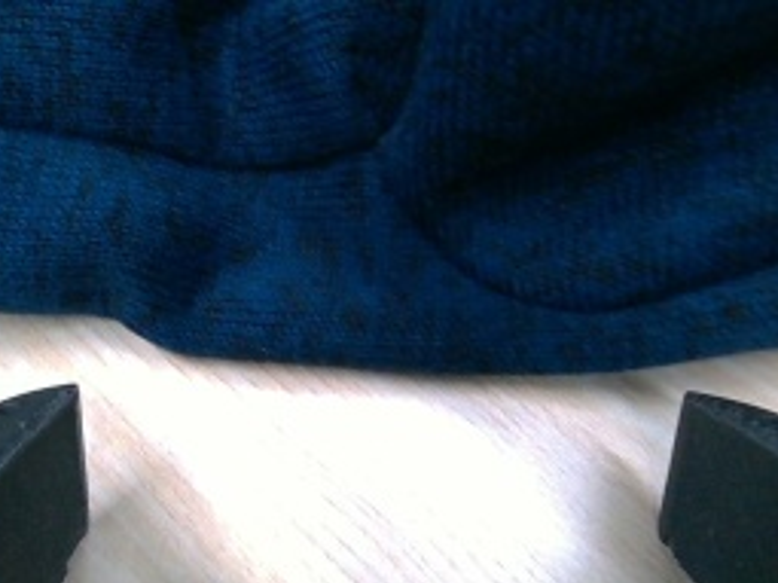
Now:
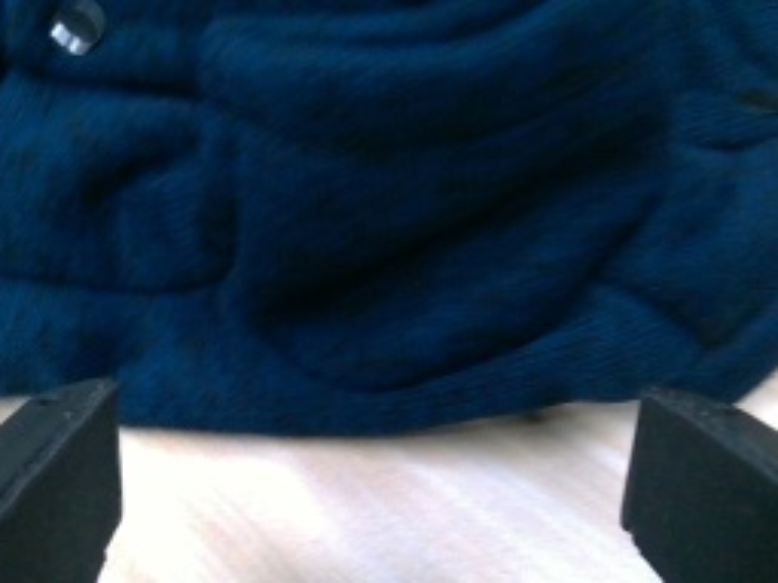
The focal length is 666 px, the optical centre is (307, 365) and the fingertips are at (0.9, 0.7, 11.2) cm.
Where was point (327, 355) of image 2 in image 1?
[523, 258]
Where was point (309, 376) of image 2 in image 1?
[494, 289]
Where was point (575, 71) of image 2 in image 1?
out of view
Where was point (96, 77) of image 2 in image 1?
out of view
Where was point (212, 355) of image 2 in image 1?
[350, 258]
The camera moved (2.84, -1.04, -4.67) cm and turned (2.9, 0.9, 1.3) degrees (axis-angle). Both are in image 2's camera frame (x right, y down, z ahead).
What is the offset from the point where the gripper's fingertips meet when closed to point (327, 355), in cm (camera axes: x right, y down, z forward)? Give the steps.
Same point in image 1: (523, 258)
Lens distortion: small
With the camera's turn undone = (523, 258) rotated by (-2.9, -0.9, -1.3) degrees = (508, 288)
Parallax in x = 508 - 327 = 181 px
Pixels from centre = 508 - 307 = 201 px
Depth = (focal length * move right - pixels from centre * move ahead) / parallax = (666 * 2.84 - 201 * (-4.67)) / 181 = (1891.44 - (-938.67)) / 181 = 2830.11 / 181 = 15.6 cm
Right of the camera = (x - centre x) * depth / focal length = (327 - 307) * 15.6 / 666 = 0.5 cm
Down from the camera = (y - centre y) * depth / focal length = (355 - 365) * 15.6 / 666 = -0.2 cm
Offset = (right, down, depth) - fingertips = (0.5, -0.2, 15.6) - (0.9, 0.7, 11.2) = (-0.4, -0.9, 4.4) cm
If I closed now, would that point be between the fingertips? no
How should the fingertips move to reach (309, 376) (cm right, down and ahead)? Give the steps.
Same point in image 1: (494, 289)
Lens distortion: small
With the camera's turn undone = (494, 289) rotated by (-2.9, -0.9, -1.3) degrees = (481, 319)
Parallax in x = 481 - 309 = 172 px
Pixels from centre = 481 - 307 = 174 px
Depth = (focal length * move right - pixels from centre * move ahead) / parallax = (666 * 2.84 - 174 * (-4.67)) / 172 = (1891.44 - (-812.58)) / 172 = 2704.02 / 172 = 15.7 cm
Right of the camera = (x - centre x) * depth / focal length = (309 - 307) * 15.7 / 666 = 0.0 cm
Down from the camera = (y - centre y) * depth / focal length = (376 - 365) * 15.7 / 666 = 0.3 cm
Offset = (right, down, depth) - fingertips = (0.0, 0.3, 15.7) - (0.9, 0.7, 11.2) = (-0.9, -0.4, 4.5) cm
If I closed now, would that point be between the fingertips? no
